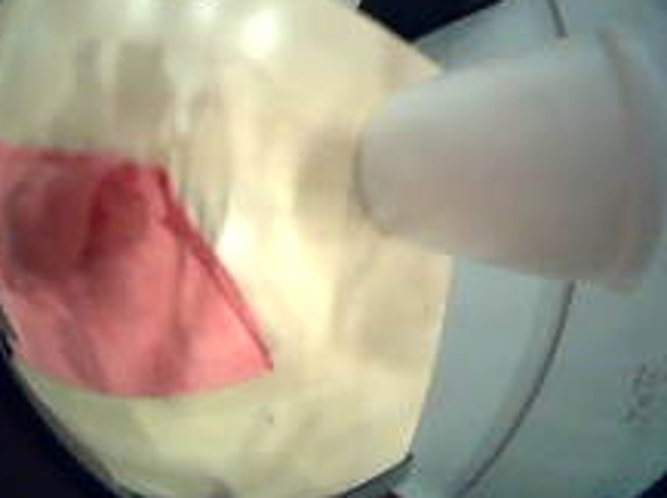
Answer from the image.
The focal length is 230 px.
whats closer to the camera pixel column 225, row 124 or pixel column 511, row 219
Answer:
pixel column 511, row 219
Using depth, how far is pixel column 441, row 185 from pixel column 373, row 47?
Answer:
172 millimeters
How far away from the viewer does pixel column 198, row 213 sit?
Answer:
150 millimeters
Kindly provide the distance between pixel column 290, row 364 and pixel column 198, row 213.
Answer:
155 millimeters
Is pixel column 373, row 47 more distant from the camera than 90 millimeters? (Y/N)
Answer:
Y
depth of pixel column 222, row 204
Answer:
156 millimeters
